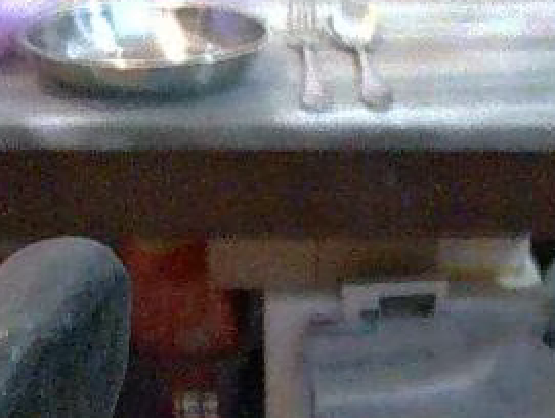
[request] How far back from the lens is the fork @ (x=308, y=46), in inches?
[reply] 24.1 in
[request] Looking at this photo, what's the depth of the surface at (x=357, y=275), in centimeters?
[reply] 106.7 cm
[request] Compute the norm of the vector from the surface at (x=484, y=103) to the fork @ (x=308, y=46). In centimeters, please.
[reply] 15.4 cm
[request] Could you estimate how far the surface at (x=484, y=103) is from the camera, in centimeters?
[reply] 51.2 cm
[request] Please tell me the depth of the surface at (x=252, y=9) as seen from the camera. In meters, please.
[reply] 0.715 m
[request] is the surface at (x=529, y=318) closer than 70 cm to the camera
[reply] no
